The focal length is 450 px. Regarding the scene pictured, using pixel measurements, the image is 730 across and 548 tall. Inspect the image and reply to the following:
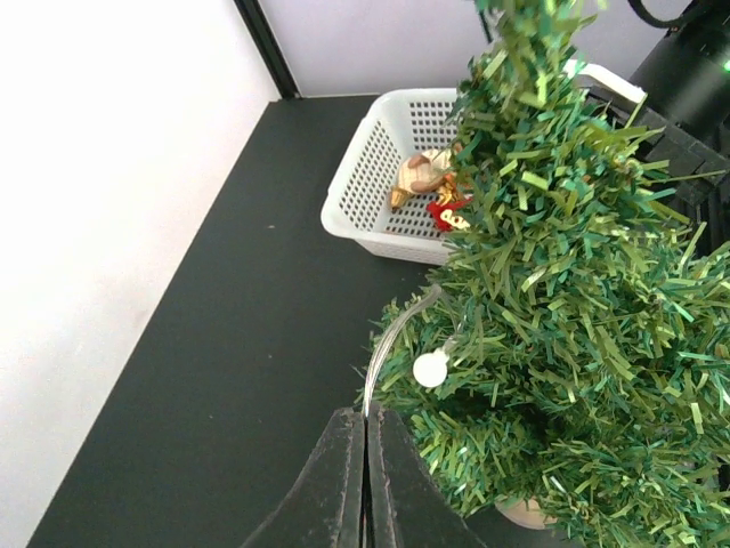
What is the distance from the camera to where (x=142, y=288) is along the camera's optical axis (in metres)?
0.68

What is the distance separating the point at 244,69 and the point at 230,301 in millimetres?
458

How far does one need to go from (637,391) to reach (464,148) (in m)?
0.12

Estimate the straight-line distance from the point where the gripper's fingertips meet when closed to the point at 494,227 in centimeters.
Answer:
6.1

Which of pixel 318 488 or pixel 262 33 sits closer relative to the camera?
pixel 318 488

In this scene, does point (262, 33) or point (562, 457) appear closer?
point (562, 457)

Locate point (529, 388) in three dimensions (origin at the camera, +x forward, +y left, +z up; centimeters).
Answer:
(20.8, -7.6, -5.2)

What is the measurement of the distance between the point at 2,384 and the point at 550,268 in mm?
629

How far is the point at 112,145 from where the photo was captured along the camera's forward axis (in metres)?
0.61

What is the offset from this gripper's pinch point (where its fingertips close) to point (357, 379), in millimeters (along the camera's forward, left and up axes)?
(460, 12, -94)

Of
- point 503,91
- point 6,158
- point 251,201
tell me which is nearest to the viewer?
point 503,91

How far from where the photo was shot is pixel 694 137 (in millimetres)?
246

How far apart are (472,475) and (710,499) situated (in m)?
0.10

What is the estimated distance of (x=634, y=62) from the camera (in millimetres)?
711

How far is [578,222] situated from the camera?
107 millimetres

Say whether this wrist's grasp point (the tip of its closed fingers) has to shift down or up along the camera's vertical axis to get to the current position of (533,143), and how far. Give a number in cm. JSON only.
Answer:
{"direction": "up", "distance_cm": 6.3}

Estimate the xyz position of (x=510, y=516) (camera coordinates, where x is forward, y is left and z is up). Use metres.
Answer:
(0.430, -0.139, -0.232)

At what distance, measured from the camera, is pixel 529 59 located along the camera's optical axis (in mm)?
79

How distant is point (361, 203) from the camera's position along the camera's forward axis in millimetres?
625

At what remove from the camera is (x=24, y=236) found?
0.52 metres

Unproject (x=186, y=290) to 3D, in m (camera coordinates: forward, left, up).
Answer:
(0.709, 0.286, -0.021)

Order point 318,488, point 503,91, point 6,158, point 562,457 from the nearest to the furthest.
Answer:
point 318,488 < point 503,91 < point 562,457 < point 6,158

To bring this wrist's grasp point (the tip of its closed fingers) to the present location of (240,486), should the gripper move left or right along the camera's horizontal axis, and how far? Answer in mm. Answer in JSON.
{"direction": "left", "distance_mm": 151}

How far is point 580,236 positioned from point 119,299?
67.7cm

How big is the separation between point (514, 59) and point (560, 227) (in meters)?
0.04

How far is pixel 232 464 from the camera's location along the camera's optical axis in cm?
54.3

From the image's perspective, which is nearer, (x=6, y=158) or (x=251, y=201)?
(x=6, y=158)
